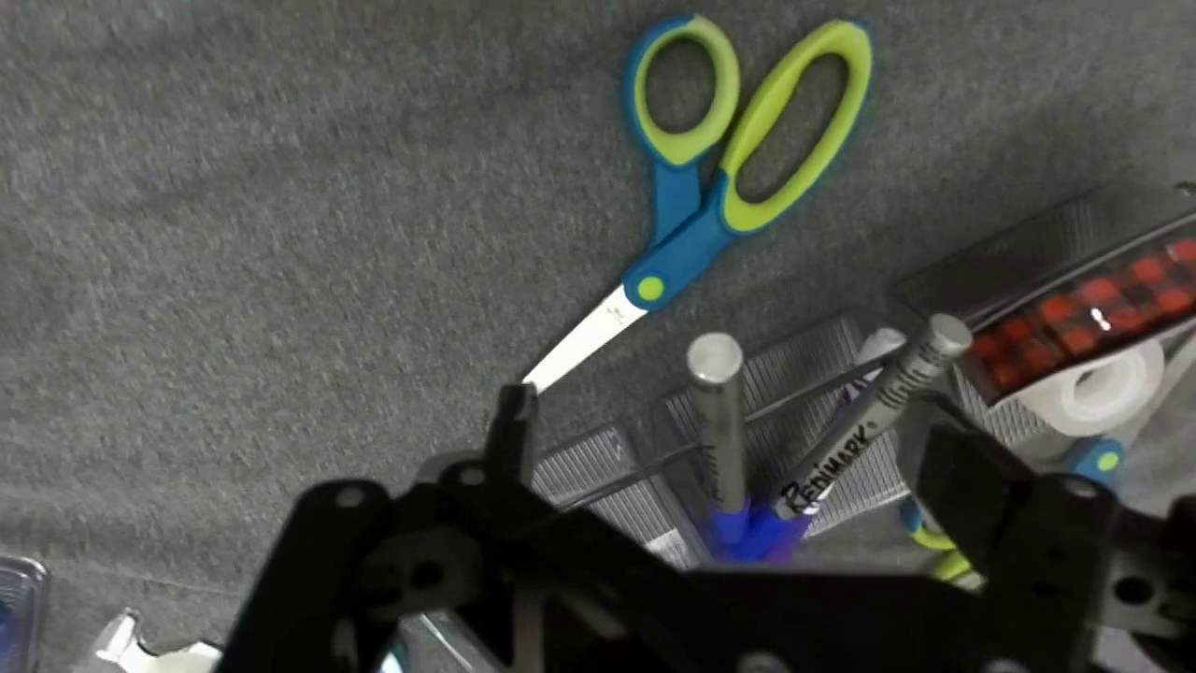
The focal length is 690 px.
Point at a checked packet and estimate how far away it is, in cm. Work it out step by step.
Position in the image: (1085, 327)
Edges: (1072, 279), (1105, 356)
Apparent span = √((1105 − 1072)² + (356 − 279)²) = 84 px
Actual span ≈ 2.6 cm
Depth = focal length × actual span ÷ apparent span = 690 × 2.6 ÷ 84 = 21.4 cm
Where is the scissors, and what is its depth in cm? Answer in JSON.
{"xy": [690, 244], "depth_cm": 26.3}
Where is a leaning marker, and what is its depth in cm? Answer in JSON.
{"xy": [864, 416], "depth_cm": 24.3}
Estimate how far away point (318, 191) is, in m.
0.25
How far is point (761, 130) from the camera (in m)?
0.25
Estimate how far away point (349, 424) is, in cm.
29.4
